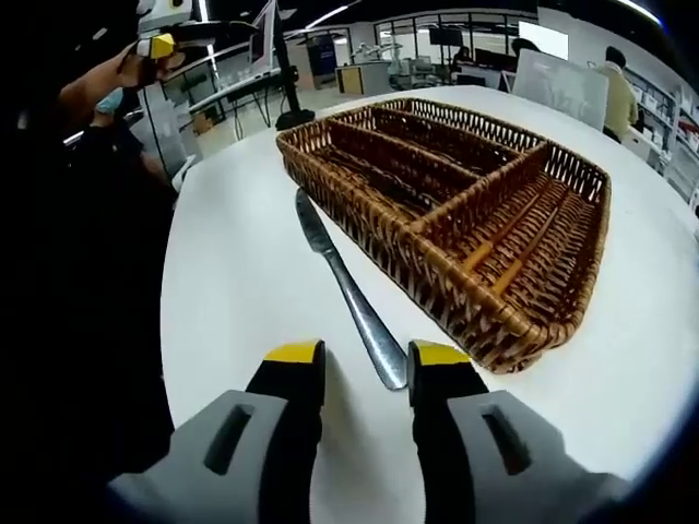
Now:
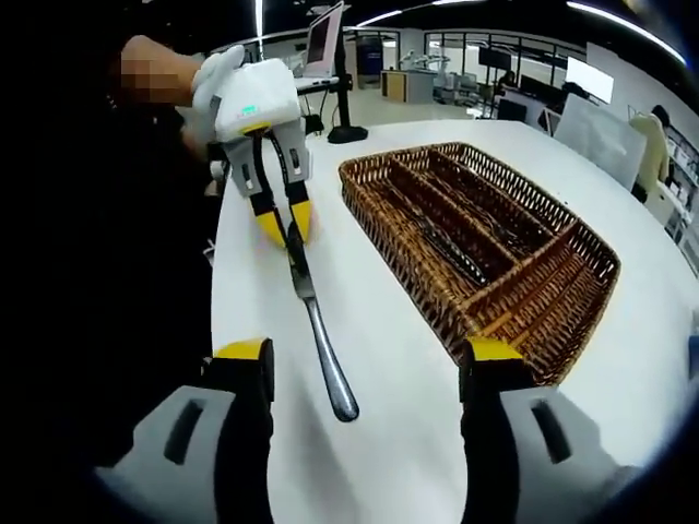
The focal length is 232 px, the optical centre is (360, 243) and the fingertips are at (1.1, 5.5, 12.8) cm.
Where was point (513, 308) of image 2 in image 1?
[493, 238]
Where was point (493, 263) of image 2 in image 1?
[453, 191]
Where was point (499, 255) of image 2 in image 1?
[458, 178]
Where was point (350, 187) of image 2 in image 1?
[289, 154]
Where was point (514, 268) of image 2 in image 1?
[478, 182]
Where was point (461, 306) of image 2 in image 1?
[409, 226]
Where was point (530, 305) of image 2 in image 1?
[514, 233]
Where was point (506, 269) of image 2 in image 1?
[468, 186]
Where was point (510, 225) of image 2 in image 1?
[472, 157]
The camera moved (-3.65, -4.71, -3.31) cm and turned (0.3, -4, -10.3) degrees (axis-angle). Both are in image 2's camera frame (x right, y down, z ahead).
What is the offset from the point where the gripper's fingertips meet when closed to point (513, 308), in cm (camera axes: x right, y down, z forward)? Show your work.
Match in image 1: (493, 238)
Lens distortion: too large to triangulate
Estimated depth ≈ 18.6 cm
Right of the camera ≈ 15.1 cm
Down from the camera ≈ 6.4 cm
From the fingertips = (right, down, depth) − fingertips = (15.1, 6.4, 18.6) − (1.1, 5.5, 12.8) = (14.0, 0.9, 5.8) cm
Between the fingers? no
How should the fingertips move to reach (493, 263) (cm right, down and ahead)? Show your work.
Match in image 1: (453, 191)
Lens distortion: too large to triangulate
Estimated depth ≈ 20.7 cm
Right of the camera ≈ 13.4 cm
Down from the camera ≈ 2.1 cm
From the fingertips = (right, down, depth) − fingertips = (13.4, 2.1, 20.7) − (1.1, 5.5, 12.8) = (12.3, -3.4, 7.9) cm
Between the fingers? no
